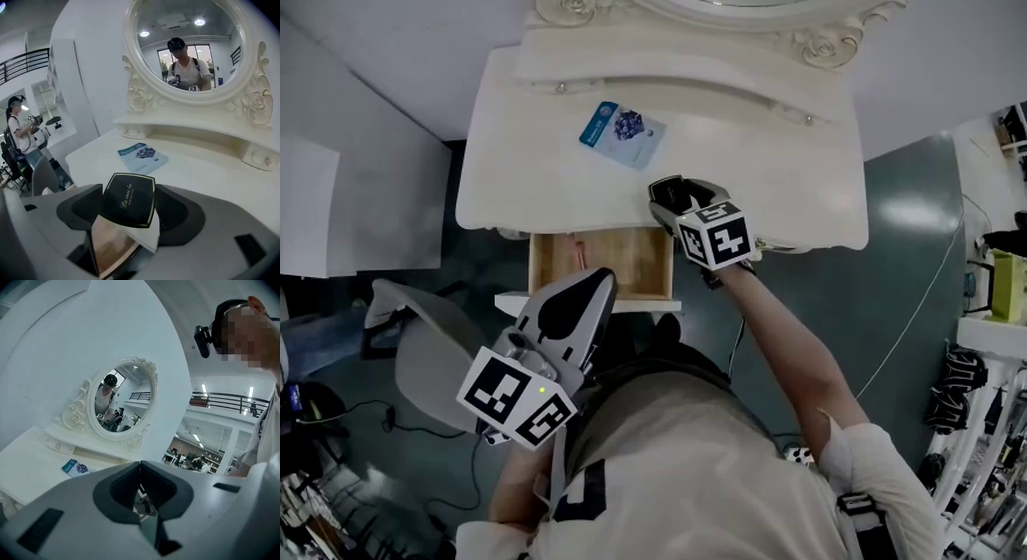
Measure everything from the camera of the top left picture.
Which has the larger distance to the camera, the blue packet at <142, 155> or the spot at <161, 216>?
blue packet at <142, 155>
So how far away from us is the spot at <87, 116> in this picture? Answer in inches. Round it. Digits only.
32
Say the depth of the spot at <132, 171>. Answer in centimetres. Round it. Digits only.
22
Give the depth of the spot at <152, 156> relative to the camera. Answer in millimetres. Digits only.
262
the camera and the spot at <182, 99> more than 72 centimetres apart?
No.
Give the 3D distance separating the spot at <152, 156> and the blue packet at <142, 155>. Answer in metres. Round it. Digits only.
0.03
